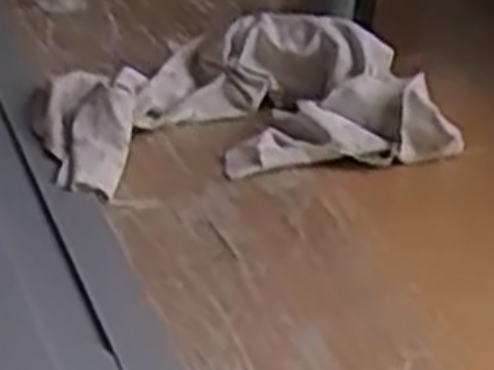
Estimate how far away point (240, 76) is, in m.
0.995
